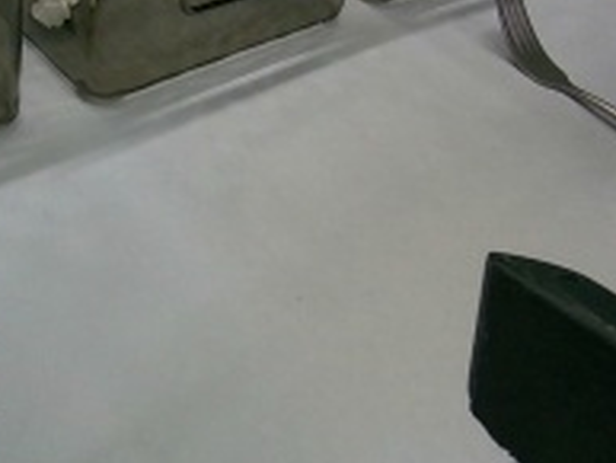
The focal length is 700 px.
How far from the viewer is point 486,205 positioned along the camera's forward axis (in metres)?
0.284

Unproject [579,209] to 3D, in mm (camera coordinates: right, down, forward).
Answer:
(106, -9, 302)

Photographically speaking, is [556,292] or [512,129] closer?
[556,292]

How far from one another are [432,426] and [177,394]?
7.5 cm

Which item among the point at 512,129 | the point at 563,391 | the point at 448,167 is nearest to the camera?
the point at 563,391

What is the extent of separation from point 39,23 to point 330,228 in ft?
0.437

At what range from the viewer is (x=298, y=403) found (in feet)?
0.646

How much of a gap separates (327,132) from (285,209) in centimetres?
5.0

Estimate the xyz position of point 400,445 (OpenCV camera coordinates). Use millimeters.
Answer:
(25, 60, 200)

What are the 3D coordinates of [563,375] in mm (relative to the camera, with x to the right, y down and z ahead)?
(29, 17, 88)

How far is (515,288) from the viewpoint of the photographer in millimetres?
95

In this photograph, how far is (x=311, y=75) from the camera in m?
0.308

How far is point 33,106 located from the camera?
0.240 m

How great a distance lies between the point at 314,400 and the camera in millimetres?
199

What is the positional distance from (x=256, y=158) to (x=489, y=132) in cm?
11.4

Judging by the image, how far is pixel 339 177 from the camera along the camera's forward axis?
268 millimetres

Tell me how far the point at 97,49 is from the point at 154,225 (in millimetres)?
67

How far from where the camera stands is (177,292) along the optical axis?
20.8cm

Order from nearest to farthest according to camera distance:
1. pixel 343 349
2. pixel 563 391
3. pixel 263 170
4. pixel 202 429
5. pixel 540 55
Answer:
pixel 563 391
pixel 202 429
pixel 343 349
pixel 263 170
pixel 540 55

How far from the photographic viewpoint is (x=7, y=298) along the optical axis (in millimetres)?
186

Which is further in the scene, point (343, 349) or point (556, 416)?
point (343, 349)

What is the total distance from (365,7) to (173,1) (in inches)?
5.75

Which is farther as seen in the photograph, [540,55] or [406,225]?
[540,55]
